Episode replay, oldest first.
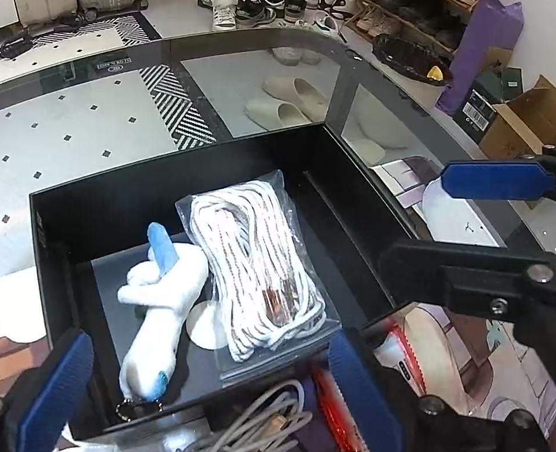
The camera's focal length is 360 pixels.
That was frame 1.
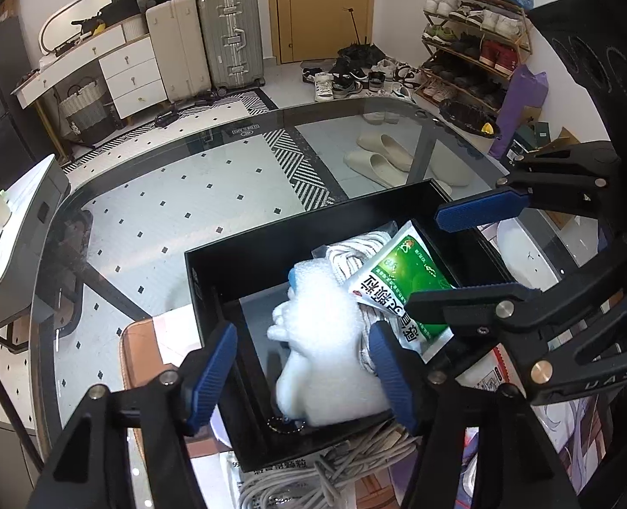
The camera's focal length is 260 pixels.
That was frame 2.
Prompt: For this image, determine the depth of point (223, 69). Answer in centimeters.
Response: about 124.7 centimetres

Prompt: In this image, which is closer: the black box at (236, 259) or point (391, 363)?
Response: point (391, 363)

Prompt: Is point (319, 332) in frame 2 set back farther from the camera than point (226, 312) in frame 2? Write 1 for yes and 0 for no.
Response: 0

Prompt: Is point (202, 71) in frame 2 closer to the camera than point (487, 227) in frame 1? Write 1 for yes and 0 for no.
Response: 0

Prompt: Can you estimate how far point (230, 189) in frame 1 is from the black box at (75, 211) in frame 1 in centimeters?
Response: about 8.7 centimetres

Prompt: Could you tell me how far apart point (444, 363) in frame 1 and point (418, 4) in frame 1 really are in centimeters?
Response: about 163.7 centimetres

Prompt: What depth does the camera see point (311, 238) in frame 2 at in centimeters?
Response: about 16.8 centimetres

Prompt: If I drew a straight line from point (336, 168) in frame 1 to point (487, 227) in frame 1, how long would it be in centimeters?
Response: about 19.7 centimetres

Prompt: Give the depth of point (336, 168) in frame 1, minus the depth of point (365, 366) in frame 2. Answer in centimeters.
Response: 8.4 centimetres

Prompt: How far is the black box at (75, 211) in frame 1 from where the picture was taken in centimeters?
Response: about 16.0 centimetres

